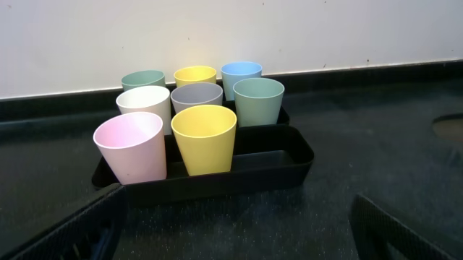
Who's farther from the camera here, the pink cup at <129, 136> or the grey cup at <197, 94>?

the grey cup

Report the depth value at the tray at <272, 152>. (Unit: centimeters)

~35.3 cm

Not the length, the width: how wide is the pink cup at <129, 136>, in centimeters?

~6.4 cm

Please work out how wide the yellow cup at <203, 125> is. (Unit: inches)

~2.5 in

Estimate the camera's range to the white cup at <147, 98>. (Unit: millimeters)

~352 mm

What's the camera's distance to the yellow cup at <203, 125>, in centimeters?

~30.2 cm

